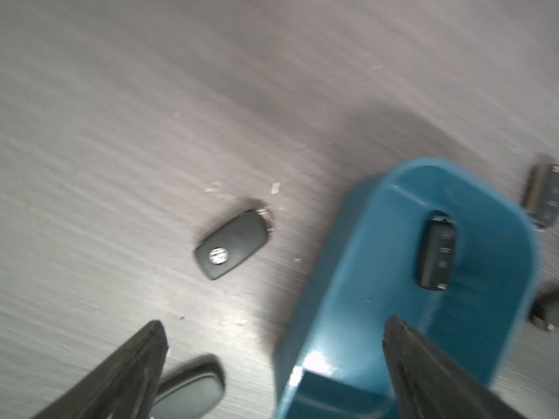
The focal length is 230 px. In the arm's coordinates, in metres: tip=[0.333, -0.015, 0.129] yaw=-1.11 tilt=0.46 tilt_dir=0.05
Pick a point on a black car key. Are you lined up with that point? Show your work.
Black car key: at (230, 245)
Going straight down, the gripper lands at: (247, 259)
Error right in the image ≈ -0.014 m
Error up in the image ≈ 0.012 m
Image right, in the arm's axes = (cos(yaw), sin(yaw)) = (cos(-1.11), sin(-1.11)) = (0.445, -0.896)
Image up, in the arm's axes = (-sin(yaw), cos(yaw)) = (0.896, 0.445)
Move = error right × image right + error up × image up = -0.014 × (0.445, -0.896) + 0.012 × (0.896, 0.445) = (0.005, 0.018) m
Target = tip + move = (0.333, -0.015) + (0.005, 0.018) = (0.338, 0.003) m
Distance to move = √(0.005² + 0.018²) = 0.019 m
Lined up (within 0.02 m)? 0.019 < 0.02, so yes
